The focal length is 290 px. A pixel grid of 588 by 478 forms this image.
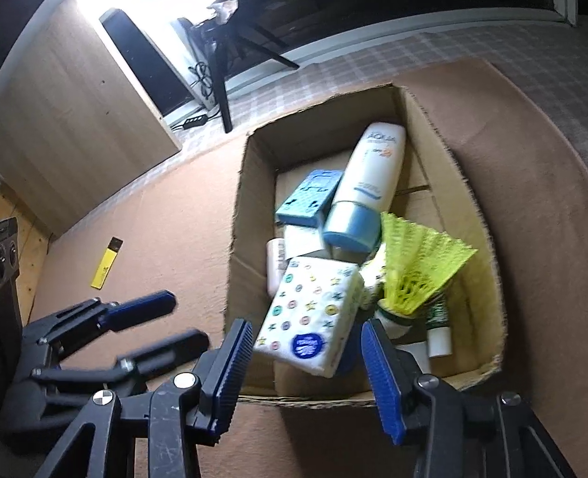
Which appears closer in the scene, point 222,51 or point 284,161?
point 284,161

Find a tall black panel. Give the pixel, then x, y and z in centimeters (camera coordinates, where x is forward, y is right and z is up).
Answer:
(141, 64), at (46.0, -32.4, 37.1)

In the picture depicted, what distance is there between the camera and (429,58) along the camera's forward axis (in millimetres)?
354

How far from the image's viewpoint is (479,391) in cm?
14.6

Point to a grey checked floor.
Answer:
[584,82]

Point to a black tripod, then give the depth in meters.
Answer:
(223,67), 0.399 meters

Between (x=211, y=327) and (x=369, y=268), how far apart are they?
16.4cm

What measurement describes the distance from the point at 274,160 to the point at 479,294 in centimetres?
25.2

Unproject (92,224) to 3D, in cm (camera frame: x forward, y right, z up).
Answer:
(54.7, -46.9, 3.9)

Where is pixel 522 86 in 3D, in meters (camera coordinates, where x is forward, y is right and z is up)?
(0.254, 0.304, 0.212)

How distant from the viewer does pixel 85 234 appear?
1.788ft

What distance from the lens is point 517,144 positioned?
0.220 metres

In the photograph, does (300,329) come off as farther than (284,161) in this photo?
No

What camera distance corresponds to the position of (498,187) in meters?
0.211

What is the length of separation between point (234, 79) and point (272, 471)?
2.087ft

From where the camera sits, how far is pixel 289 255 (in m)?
0.237

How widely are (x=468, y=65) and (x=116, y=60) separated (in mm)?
564

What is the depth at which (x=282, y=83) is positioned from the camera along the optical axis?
472 millimetres

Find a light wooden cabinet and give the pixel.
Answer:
(71, 114)

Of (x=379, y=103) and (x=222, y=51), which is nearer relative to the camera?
(x=379, y=103)

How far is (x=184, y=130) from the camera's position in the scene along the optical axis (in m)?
0.547
